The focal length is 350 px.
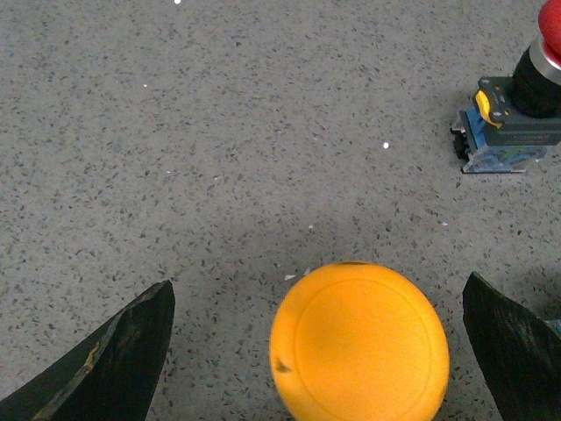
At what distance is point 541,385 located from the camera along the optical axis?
0.073 meters

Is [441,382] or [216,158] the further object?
[216,158]

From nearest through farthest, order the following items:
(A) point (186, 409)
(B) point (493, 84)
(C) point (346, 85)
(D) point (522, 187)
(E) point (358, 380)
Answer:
(E) point (358, 380), (A) point (186, 409), (B) point (493, 84), (D) point (522, 187), (C) point (346, 85)

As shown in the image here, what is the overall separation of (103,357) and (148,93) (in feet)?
0.555

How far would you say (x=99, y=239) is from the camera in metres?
0.161

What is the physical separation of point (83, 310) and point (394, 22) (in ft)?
0.803

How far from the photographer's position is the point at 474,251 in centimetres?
16.0

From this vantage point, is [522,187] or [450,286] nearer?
[450,286]

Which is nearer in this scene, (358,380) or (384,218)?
(358,380)

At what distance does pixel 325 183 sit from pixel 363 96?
0.206 feet

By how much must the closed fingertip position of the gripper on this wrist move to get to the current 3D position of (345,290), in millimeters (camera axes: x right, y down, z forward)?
(5, -5, -25)

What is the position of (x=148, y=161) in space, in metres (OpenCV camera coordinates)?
(-0.068, -0.028, 0.179)

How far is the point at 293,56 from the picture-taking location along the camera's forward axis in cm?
21.3

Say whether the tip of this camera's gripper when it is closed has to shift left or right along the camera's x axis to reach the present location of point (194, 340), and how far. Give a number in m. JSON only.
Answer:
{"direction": "left", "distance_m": 0.044}

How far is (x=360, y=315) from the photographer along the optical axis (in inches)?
2.94

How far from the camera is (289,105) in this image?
0.196 metres

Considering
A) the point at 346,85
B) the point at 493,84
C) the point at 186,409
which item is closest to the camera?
the point at 186,409

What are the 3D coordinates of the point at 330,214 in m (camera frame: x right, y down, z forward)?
(0.024, -0.001, 0.167)

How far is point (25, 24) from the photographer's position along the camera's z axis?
22.5 centimetres

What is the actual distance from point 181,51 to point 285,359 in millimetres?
204

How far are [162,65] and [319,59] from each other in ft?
0.312

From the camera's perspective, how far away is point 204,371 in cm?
13.7

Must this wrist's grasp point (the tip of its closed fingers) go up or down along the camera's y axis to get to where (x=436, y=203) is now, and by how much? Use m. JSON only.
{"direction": "up", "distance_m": 0.027}

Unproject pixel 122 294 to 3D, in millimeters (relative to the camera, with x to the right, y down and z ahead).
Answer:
(-68, 34, 150)

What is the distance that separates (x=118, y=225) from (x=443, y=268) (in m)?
0.150

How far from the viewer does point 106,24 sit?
0.741 ft

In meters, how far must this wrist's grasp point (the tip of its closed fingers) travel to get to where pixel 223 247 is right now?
0.068
